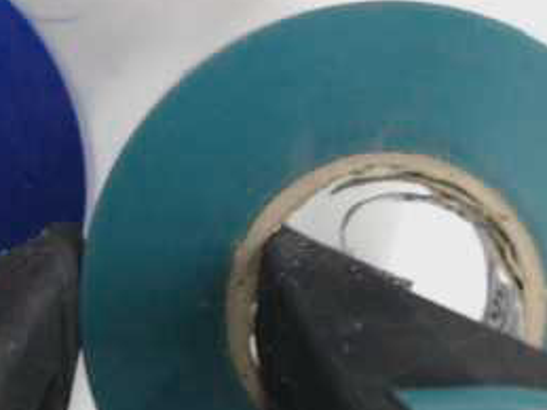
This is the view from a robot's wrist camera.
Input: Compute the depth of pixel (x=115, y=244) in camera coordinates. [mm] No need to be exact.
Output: Roughly 153 millimeters
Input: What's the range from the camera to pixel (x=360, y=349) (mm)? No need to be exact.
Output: Roughly 104 millimeters
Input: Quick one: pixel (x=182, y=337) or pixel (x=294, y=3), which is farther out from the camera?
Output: Pixel (x=294, y=3)
